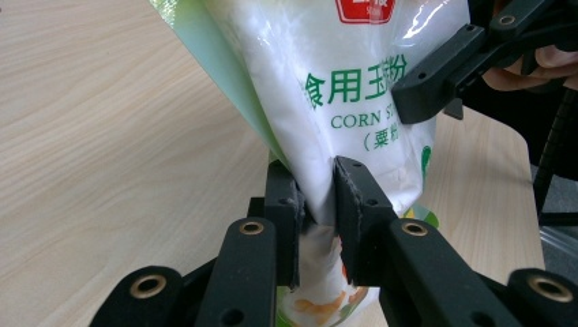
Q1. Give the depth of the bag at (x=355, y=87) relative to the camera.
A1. 9.2 centimeters

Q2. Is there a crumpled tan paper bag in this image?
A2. no

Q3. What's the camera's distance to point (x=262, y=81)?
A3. 7.7 centimeters

